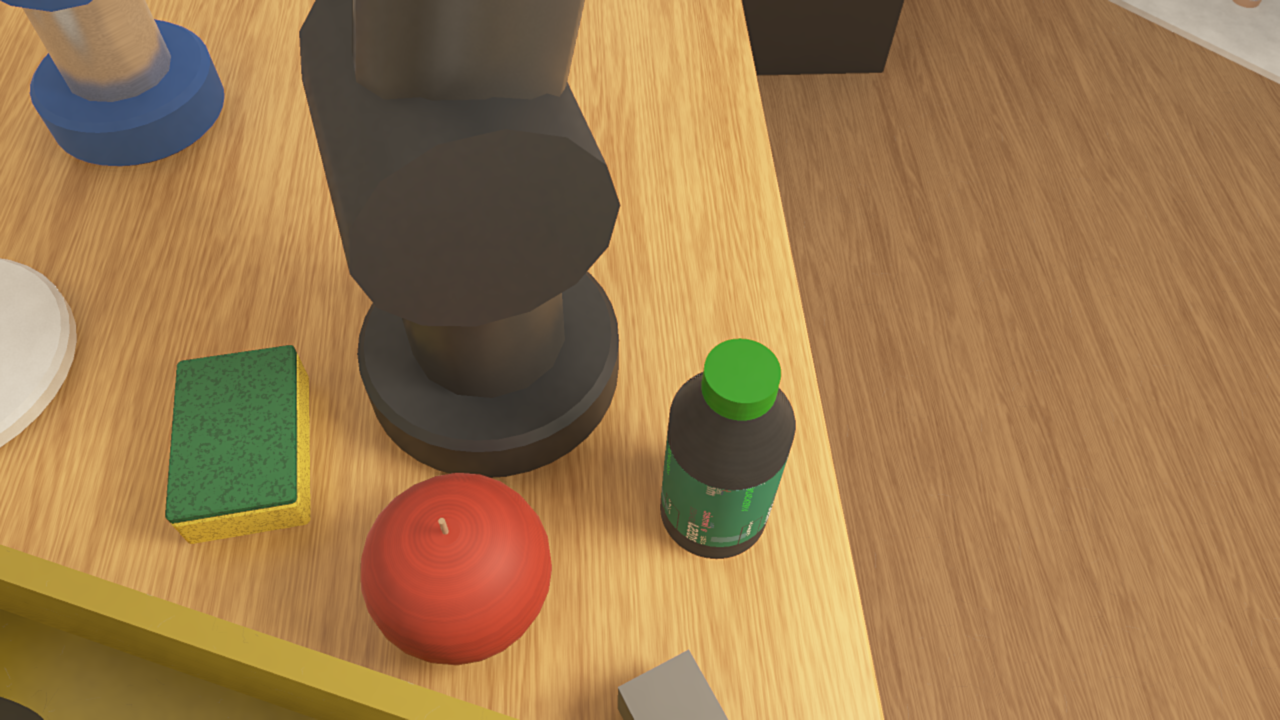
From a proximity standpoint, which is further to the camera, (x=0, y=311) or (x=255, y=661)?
(x=0, y=311)

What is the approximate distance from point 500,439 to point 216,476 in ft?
0.43

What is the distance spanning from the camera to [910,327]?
1311 mm

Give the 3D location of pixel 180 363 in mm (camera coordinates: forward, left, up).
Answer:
(475, 228, -2)

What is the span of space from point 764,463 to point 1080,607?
87.6 centimetres

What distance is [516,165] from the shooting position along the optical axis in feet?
1.06

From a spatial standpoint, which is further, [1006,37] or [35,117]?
[1006,37]

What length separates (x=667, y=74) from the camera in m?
0.65

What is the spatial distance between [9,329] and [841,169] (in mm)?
1201

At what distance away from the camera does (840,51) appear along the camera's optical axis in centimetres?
156.0

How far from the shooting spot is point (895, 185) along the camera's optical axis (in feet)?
4.79

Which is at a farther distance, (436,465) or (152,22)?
(152,22)

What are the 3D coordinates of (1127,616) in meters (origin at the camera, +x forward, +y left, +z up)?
(1.090, -0.556, -0.292)

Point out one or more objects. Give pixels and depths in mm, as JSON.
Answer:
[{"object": "sponge", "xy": [239, 445], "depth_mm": 450}]

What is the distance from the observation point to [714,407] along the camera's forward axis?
0.37m

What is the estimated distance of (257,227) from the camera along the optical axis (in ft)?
1.85

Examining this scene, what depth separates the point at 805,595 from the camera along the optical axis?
44.8 centimetres

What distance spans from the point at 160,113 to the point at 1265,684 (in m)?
1.20
